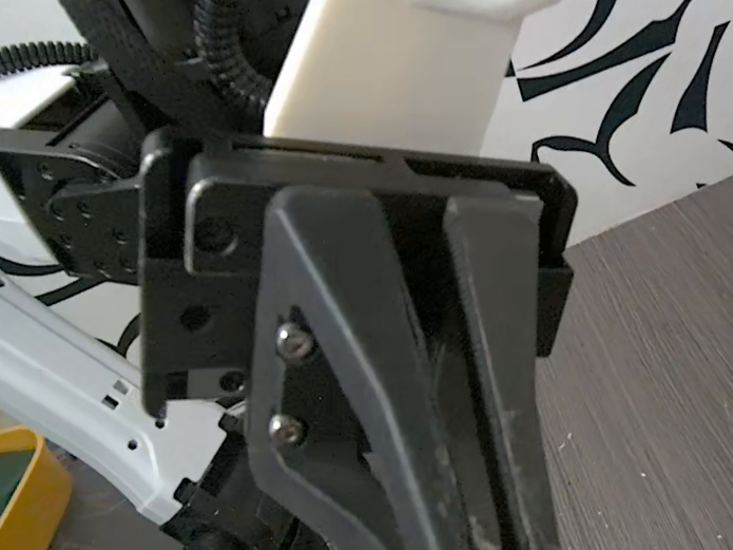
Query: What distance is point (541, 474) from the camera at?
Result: ~111 mm.
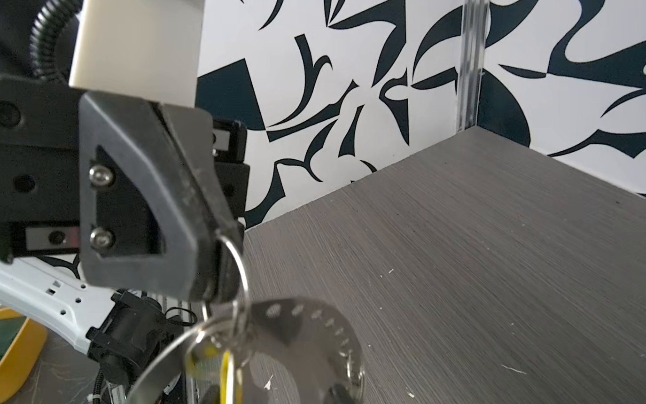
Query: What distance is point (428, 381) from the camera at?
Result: ~384 mm.
